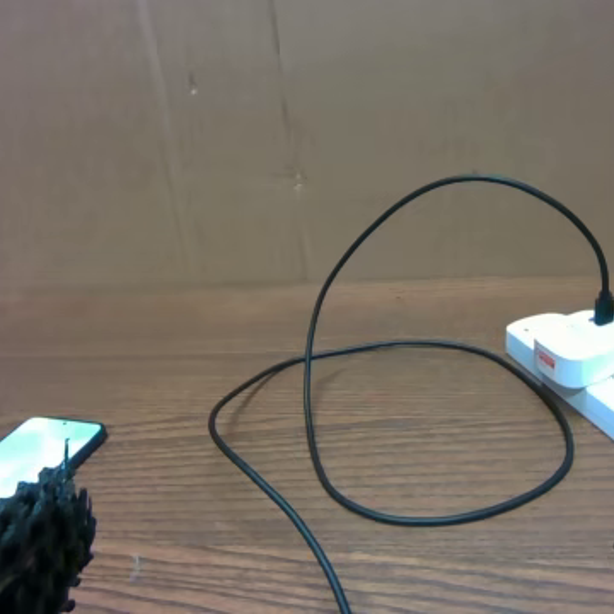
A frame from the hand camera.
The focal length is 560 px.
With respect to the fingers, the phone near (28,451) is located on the left.
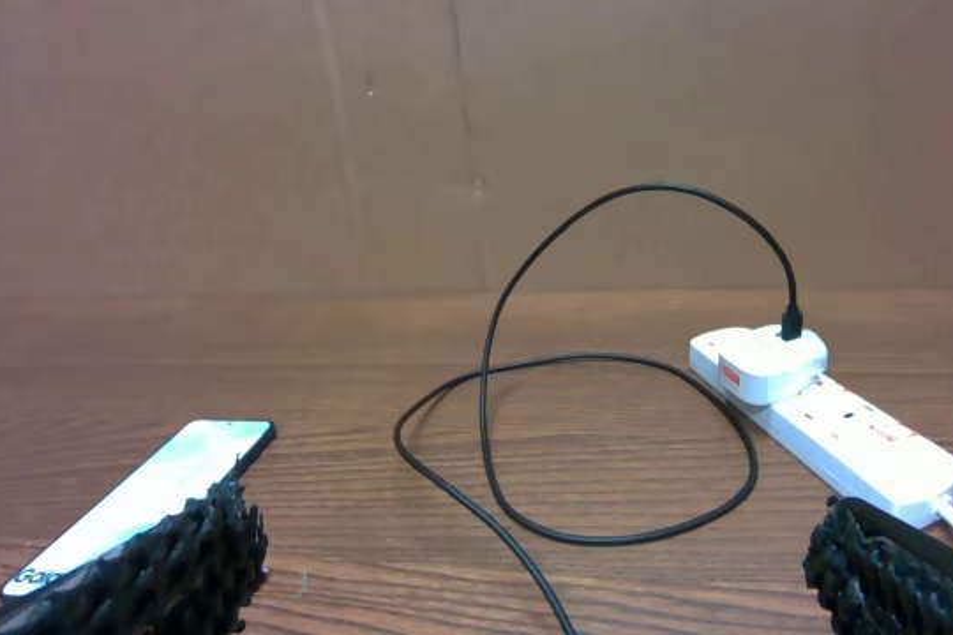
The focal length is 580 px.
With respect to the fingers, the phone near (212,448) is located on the left.
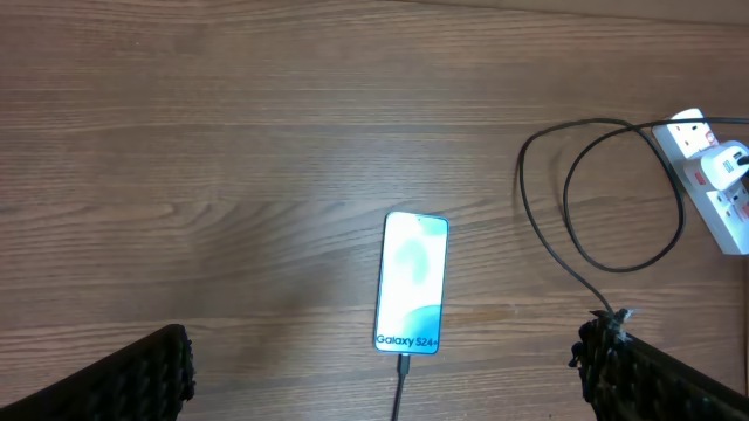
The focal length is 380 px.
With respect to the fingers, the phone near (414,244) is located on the right.
